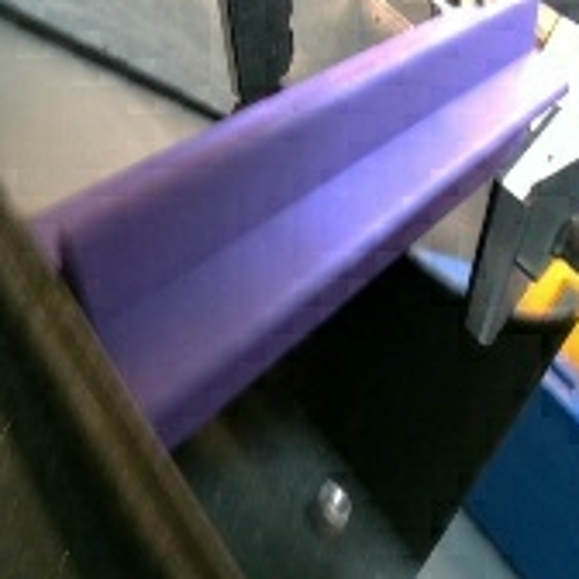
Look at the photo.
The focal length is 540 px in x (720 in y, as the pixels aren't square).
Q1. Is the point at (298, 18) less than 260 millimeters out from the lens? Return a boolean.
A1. false

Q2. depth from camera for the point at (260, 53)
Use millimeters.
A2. ~153 millimeters

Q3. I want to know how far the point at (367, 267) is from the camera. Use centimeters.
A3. ~12.5 centimeters

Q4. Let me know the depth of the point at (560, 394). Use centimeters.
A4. ~19.1 centimeters

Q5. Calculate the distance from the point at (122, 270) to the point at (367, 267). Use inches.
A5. ~2.1 inches

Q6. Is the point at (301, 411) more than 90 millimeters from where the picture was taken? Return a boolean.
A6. true

